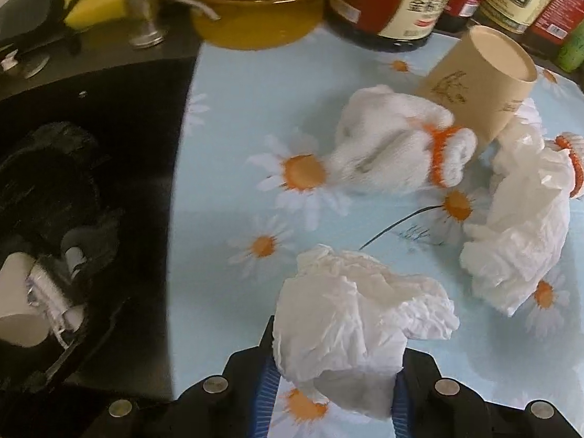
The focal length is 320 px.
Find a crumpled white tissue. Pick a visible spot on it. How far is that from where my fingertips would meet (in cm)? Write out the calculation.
Where the fingertips would meet: pixel (333, 329), depth ≈ 13.1 cm
Crumpled white tissue: pixel (358, 314), depth ≈ 8.8 cm
Forward = object depth - fingertip depth = 8.8 - 13.1 = -4.3 cm
Right of the fingertips ≈ 0.7 cm
Down from the fingertips ≈ -1.6 cm
Straight-line distance = √(forward² + right² + down²) = √((-4.3)² + 0.7² + (-1.6)²) = 4.6 cm
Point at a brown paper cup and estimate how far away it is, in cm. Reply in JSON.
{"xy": [483, 83], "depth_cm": 15.2}
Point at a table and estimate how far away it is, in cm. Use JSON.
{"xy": [238, 188], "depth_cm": 18.4}
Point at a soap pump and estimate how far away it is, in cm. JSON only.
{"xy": [143, 15], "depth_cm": 17.4}
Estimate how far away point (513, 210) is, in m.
0.17
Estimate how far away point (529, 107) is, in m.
0.21
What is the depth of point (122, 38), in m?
0.20
